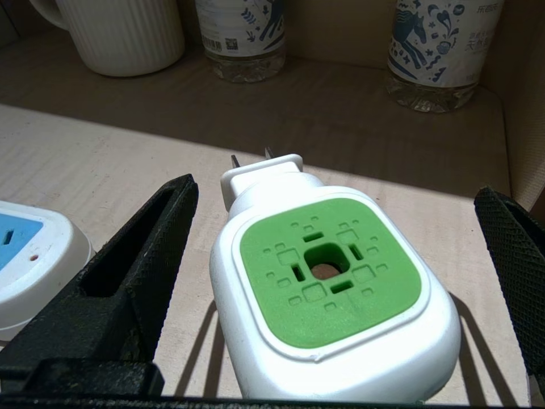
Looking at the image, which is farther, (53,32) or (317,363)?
(53,32)

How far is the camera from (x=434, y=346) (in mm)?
70

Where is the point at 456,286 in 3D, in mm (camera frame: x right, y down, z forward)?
(89, 40, 169)

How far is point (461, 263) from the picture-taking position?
17.7 centimetres

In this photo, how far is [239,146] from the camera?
255 millimetres

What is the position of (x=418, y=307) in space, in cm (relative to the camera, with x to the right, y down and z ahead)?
(3.1, 2.2, 7.4)

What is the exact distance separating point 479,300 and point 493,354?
0.025 meters

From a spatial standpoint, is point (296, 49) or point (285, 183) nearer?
point (285, 183)

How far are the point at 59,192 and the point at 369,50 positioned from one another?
26.2 cm

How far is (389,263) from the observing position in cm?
8.2

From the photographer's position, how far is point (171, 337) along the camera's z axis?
17.0 cm

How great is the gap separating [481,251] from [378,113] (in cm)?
13.4

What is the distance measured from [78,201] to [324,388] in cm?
20.8

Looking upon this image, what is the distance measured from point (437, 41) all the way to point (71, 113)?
276 millimetres

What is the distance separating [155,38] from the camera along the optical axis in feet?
1.063

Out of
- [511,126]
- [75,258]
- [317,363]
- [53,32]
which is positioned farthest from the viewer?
[53,32]

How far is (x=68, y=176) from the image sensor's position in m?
0.246

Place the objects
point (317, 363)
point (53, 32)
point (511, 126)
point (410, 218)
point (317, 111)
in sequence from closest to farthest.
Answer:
1. point (317, 363)
2. point (410, 218)
3. point (511, 126)
4. point (317, 111)
5. point (53, 32)

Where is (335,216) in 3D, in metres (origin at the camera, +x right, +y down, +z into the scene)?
(0.016, 0.003, 0.093)

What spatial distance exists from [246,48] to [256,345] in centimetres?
26.9

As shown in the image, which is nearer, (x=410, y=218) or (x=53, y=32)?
(x=410, y=218)

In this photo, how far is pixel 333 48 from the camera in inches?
12.80

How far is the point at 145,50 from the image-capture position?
0.324m
